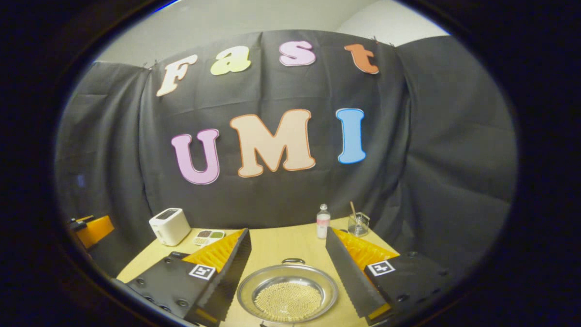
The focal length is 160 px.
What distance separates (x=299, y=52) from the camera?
659mm

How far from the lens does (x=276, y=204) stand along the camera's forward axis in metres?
0.760

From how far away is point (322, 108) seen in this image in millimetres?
714

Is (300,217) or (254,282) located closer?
(254,282)

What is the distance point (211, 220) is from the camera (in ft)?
2.337

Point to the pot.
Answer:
[287, 293]

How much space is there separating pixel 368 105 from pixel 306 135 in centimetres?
41.9

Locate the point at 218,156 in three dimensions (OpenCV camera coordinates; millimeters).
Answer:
(-345, -39, 688)

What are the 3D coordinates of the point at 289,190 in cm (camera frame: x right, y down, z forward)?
(-0.6, 15.0, 75.6)

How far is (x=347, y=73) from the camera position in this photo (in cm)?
69.4

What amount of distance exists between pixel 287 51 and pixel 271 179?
80.1cm

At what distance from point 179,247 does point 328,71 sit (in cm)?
127.7

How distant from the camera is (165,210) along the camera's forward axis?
610 mm

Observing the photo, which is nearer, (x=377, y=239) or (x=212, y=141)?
(x=377, y=239)

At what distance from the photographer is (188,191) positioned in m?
0.657

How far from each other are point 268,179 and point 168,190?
54.1 centimetres

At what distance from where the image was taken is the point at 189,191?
2.162 feet

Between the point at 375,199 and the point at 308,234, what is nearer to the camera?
the point at 308,234
